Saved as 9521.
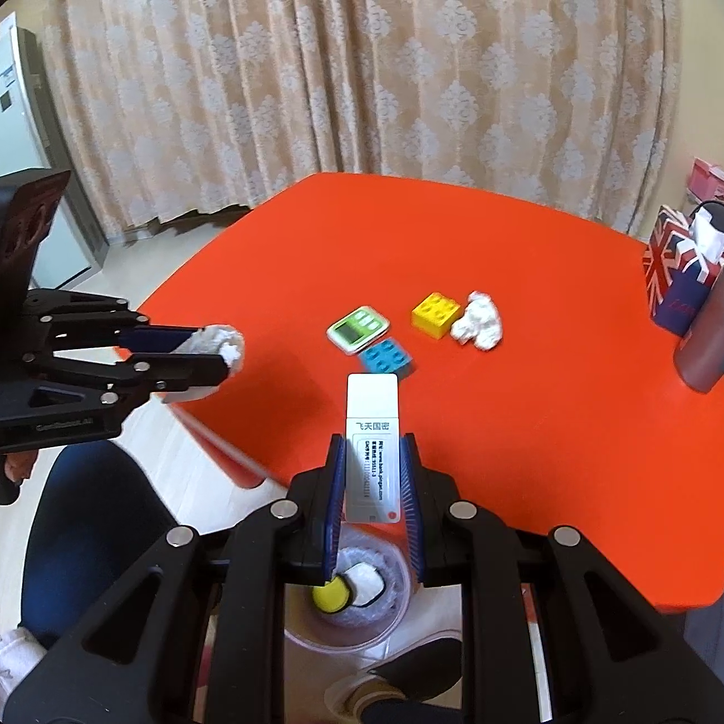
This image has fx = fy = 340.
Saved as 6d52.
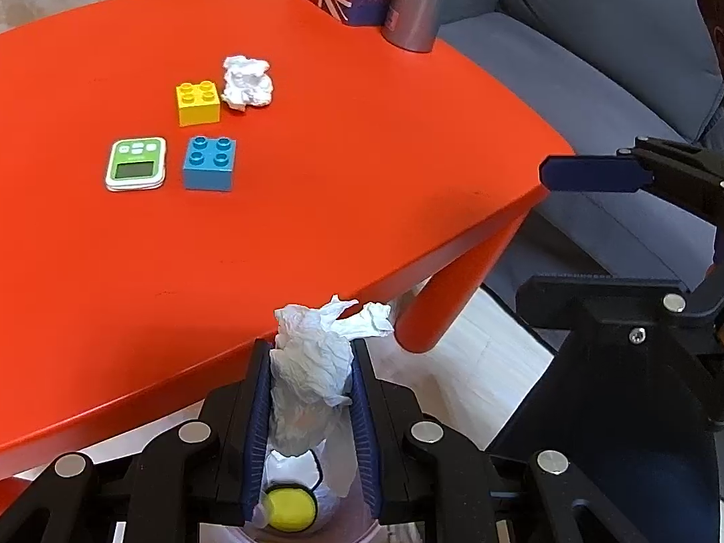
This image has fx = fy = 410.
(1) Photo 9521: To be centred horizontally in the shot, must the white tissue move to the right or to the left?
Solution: left
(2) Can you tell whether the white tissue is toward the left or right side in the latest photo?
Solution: left
